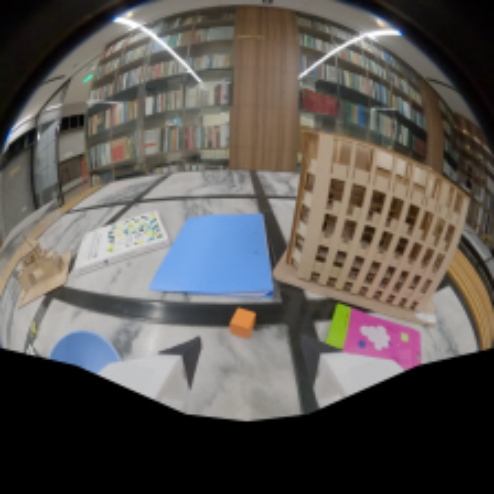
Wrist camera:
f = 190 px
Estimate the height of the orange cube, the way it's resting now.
about 3.0 cm
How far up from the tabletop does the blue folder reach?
about 1.8 cm
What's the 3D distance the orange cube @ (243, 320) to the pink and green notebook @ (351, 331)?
about 17.1 cm
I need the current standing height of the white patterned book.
about 2.4 cm
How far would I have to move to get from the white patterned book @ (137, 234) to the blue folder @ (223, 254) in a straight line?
about 25.5 cm
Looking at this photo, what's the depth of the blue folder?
about 41.1 cm
